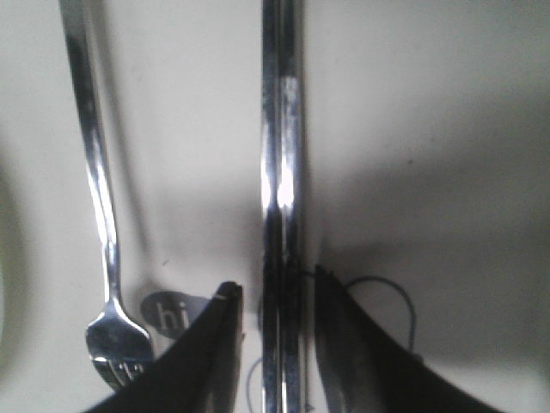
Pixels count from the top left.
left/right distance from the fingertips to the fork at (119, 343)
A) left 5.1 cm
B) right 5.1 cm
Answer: A
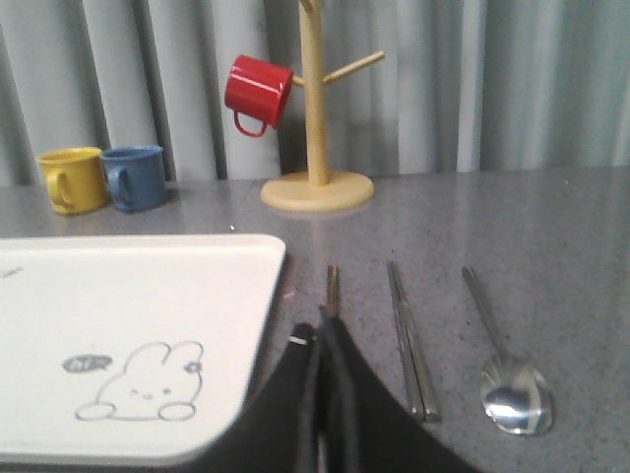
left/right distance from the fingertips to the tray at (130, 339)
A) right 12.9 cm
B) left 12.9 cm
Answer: B
